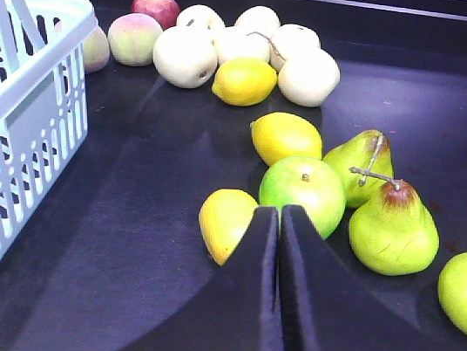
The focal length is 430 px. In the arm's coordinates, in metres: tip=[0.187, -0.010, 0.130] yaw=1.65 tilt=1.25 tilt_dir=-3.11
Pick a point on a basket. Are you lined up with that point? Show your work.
Basket: pixel (43, 109)
Spot straight below the gripper: below the picture
Gap right in the picture ≈ -0.172 m
Gap up in the picture ≈ 0.221 m
Picture right, in the arm's axes = (cos(yaw), sin(yaw)) = (cos(1.65), sin(1.65)) = (-0.079, 0.997)
Picture up, in the arm's axes = (-sin(yaw), cos(yaw)) = (-0.997, -0.079)
Move = gap right × picture right + gap up × picture up = -0.172 × (-0.079, 0.997) + 0.221 × (-0.997, -0.079) = (-0.207, -0.189) m
New position = tip + move = (0.187, -0.010) + (-0.207, -0.189) = (-0.020, -0.199) m
Length of the move = √((-0.207)² + (-0.189)²) = 0.280 m
Lined up (within 0.02 m)? 0.280 ≥ 0.02, so no
